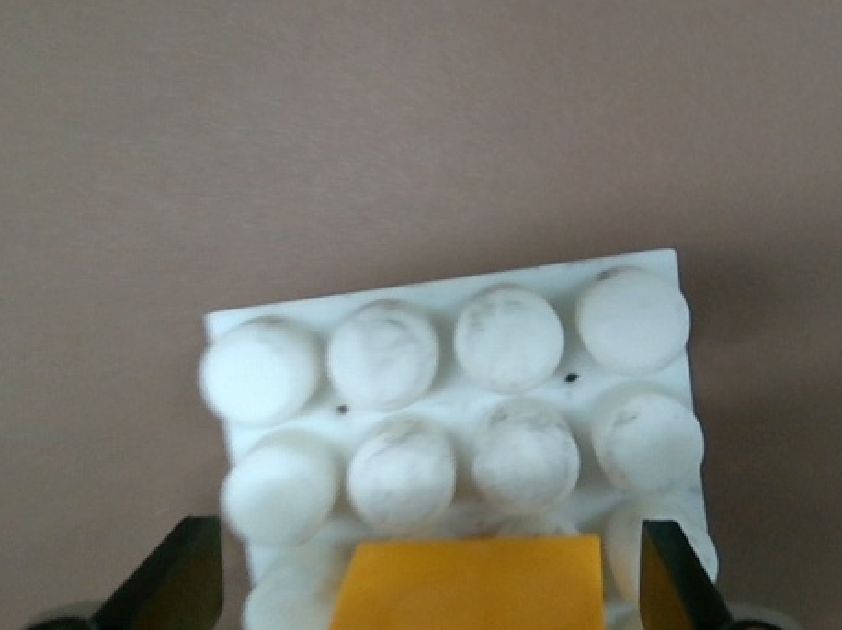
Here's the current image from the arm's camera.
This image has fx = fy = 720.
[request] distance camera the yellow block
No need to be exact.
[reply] 16 cm
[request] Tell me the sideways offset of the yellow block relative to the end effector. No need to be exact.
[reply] 1 cm to the right
